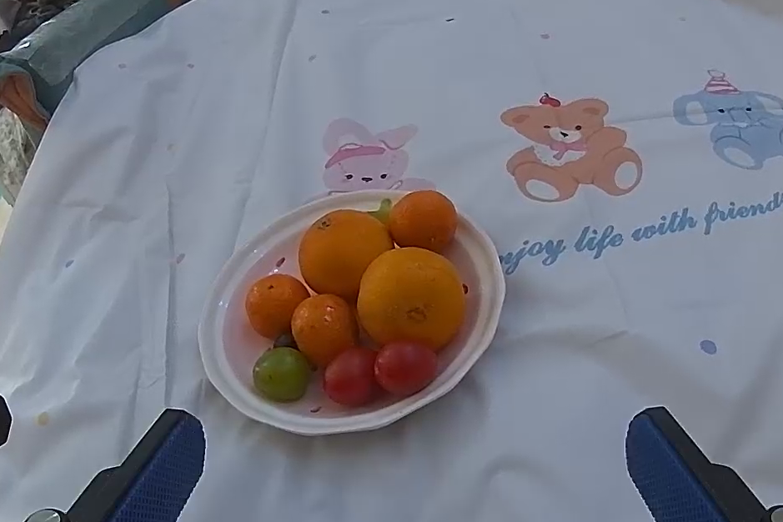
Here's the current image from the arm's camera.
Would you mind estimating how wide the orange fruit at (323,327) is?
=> Around 3.9 centimetres across.
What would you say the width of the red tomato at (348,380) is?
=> About 2.9 centimetres, judging by the image.
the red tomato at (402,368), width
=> Around 3.3 centimetres across.
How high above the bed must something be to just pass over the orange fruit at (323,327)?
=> It reaches 2.9 centimetres.
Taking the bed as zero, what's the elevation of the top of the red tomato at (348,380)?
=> It reaches 2.1 centimetres.
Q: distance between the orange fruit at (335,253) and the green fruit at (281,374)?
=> I get 8.3 centimetres.
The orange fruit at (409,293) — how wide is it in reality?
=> 6.0 centimetres
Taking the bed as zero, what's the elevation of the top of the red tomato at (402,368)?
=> It reaches 2.5 centimetres.
